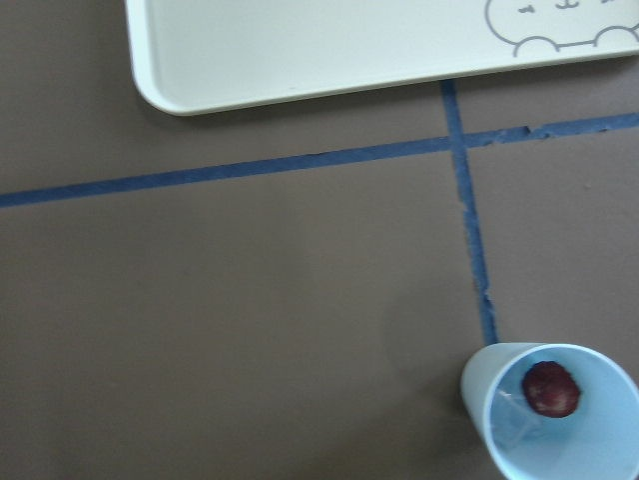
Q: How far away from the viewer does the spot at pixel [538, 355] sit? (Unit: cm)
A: Roughly 29.0 cm
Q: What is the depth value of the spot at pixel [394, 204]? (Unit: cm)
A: Roughly 31.5 cm
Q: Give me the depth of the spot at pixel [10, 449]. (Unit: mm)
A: Roughly 317 mm
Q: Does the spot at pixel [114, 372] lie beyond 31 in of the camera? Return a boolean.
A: False
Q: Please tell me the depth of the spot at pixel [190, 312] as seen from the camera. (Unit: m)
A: Roughly 0.318 m
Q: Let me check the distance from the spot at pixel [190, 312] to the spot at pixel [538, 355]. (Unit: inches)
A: Roughly 9.0 in
